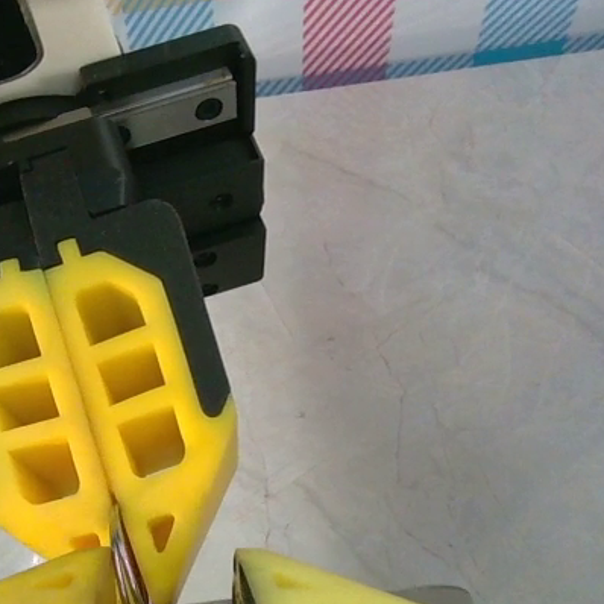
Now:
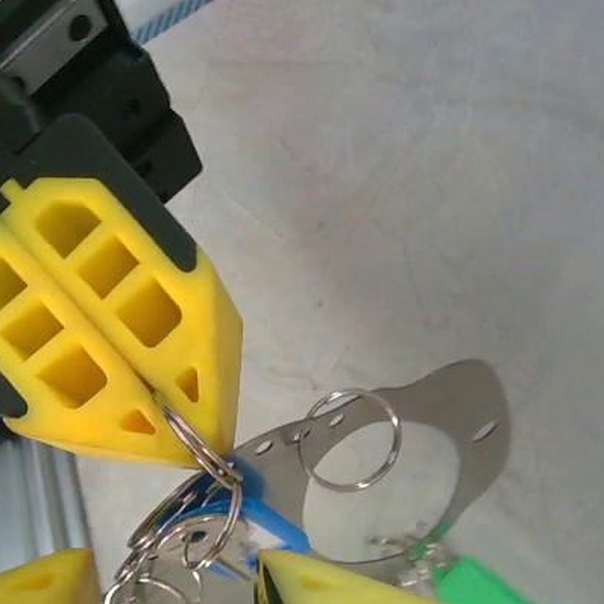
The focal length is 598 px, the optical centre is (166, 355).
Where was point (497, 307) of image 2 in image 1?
[470, 489]
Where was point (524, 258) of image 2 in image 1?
[512, 452]
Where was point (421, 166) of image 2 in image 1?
[446, 323]
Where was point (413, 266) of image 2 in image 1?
[405, 415]
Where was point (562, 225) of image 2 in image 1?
[558, 435]
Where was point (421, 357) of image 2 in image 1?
[380, 508]
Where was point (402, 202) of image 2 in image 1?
[416, 350]
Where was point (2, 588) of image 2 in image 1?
on the gripper
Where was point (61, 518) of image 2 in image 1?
out of view
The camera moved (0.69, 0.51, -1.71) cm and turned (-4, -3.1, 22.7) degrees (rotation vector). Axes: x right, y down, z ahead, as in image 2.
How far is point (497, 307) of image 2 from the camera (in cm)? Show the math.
Same point in image 1: (470, 489)
Lens distortion: small
Without the rotation = (470, 489) rotated by (4, 3.1, -22.7) degrees = (530, 314)
Disparity in x = 530 - 497 = 33 px
Pixels from centre = 530 - 166 = 364 px
Depth = (focal length × move right - pixels from centre × move ahead) / disparity = (598 × 0.69 - 364 × (-1.71)) / 33 = (412.62 - (-622.44)) / 33 = 1035.06 / 33 = 31.4 cm
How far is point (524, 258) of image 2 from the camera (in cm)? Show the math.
Same point in image 1: (512, 452)
Lens distortion: small
Without the rotation = (512, 452) rotated by (4, 3.1, -22.7) degrees = (559, 262)
Disparity in x = 559 - 524 = 35 px
Pixels from centre = 559 - 166 = 393 px
Depth = (focal length × move right - pixels from centre × move ahead) / disparity = (598 × 0.69 - 393 × (-1.71)) / 35 = (412.62 - (-672.03)) / 35 = 1084.65 / 35 = 31.0 cm
